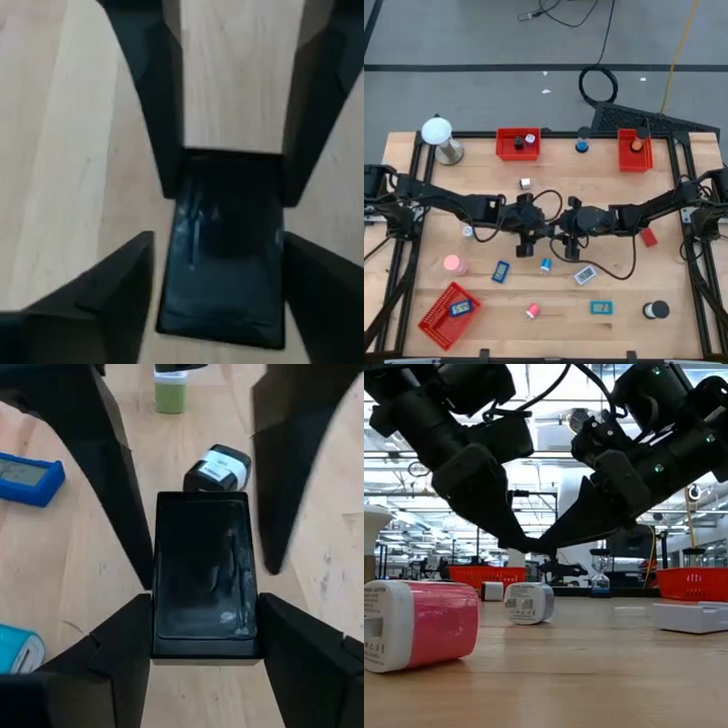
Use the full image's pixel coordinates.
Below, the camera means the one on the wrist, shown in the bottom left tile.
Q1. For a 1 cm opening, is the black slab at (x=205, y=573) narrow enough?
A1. No.

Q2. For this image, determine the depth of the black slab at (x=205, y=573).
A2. 10.9 cm.

